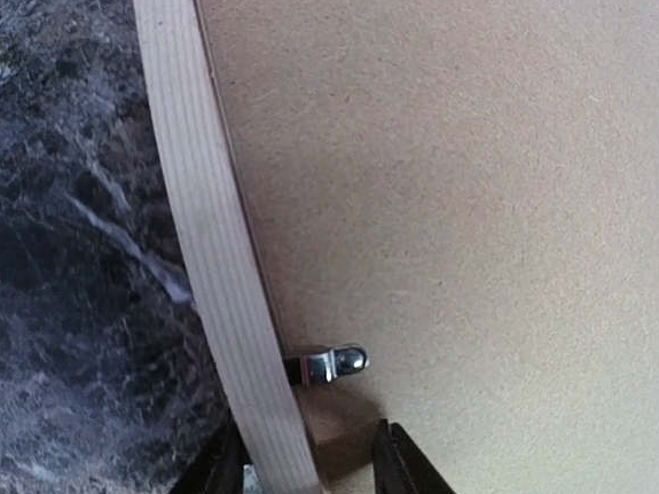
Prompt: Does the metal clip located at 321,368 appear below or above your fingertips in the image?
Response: In the image, the metal clip located at 321,368 is above the fingertips.

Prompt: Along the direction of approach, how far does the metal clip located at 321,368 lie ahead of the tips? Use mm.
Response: Around 19 millimetres forward.

